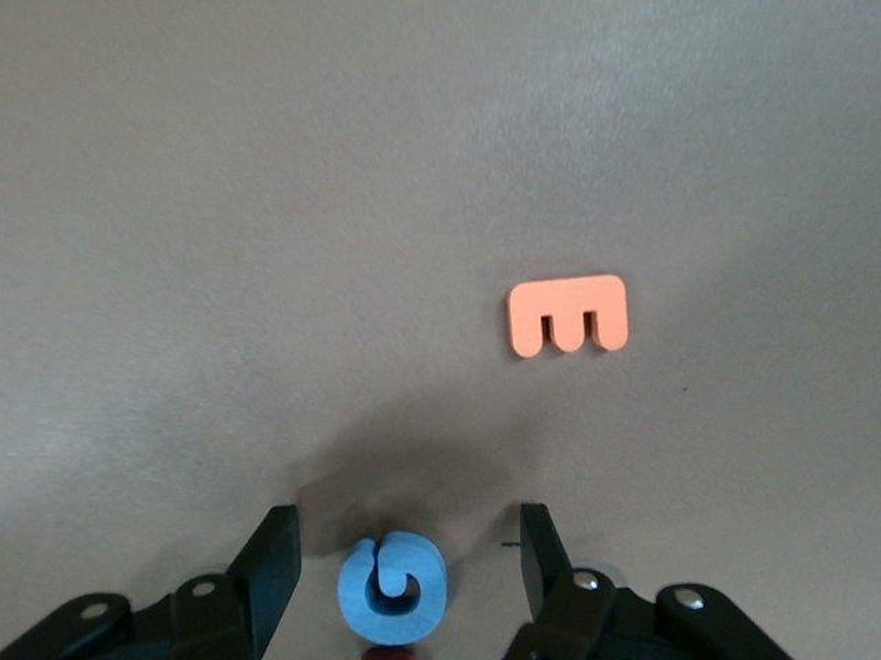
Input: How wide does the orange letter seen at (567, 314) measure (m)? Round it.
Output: 0.02
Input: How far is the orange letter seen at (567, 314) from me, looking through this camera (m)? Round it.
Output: 0.14
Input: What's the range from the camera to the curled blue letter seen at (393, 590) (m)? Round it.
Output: 0.15
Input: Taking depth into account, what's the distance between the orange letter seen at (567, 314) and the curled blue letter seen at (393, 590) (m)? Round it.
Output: 0.09
